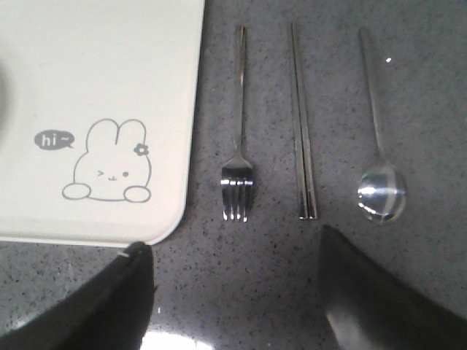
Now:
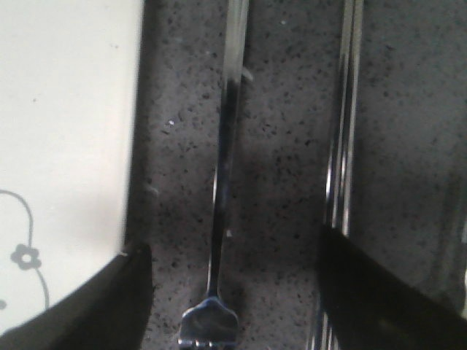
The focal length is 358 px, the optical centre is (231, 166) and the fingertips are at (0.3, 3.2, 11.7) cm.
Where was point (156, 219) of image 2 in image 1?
[206, 132]
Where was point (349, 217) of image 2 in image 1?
[308, 126]
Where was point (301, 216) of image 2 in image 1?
[283, 127]
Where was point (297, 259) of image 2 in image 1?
[283, 149]
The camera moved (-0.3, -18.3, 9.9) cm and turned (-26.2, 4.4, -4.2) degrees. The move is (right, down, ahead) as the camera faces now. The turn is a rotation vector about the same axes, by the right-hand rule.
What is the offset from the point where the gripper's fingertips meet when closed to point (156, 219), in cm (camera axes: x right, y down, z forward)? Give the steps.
Same point in image 1: (206, 132)
Lens distortion: small
Corrected for the turn = (206, 132) rotated by (26.2, -4.4, 4.2) degrees = (181, -59)
Disparity in y = -59 - 219 = -278 px
Pixels from centre = -59 - 166 = -225 px
Depth = (focal length * move down - pixels from centre * move ahead) / disparity = (358 * (-18.3) - (-225) * 9.9) / (-278) = (-6551.4 - (-2227.5)) / (-278) = -4323.9 / (-278) = 15.6 cm
Right of the camera = (x - centre x) * depth / focal length = (156 - 231) * 15.6 / 358 = -3.3 cm
Down from the camera = (y - centre y) * depth / focal length = (219 - 166) * 15.6 / 358 = 2.3 cm
From the fingertips = (right, down, depth) - fingertips = (-3.3, 2.3, 15.6) - (0.3, 3.2, 11.7) = (-3.6, -0.9, 3.9) cm
If I closed now, would that point be between the fingertips? no
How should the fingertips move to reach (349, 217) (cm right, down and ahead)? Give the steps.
Same point in image 1: (308, 126)
Lens distortion: small
Corrected for the turn = (308, 126) rotated by (26.2, -4.4, 4.2) degrees = (300, -54)
Disparity in y = -54 - 217 = -271 px
Pixels from centre = -54 - 166 = -220 px
Depth = (focal length * move down - pixels from centre * move ahead) / disparity = (358 * (-18.3) - (-220) * 9.9) / (-271) = (-6551.4 - (-2178)) / (-271) = -4373.4 / (-271) = 16.1 cm
Right of the camera = (x - centre x) * depth / focal length = (349 - 231) * 16.1 / 358 = 5.3 cm
Down from the camera = (y - centre y) * depth / focal length = (217 - 166) * 16.1 / 358 = 2.3 cm
From the fingertips = (right, down, depth) - fingertips = (5.3, 2.3, 16.1) - (0.3, 3.2, 11.7) = (5.0, -0.9, 4.4) cm
If I closed now, would that point be between the fingertips? no
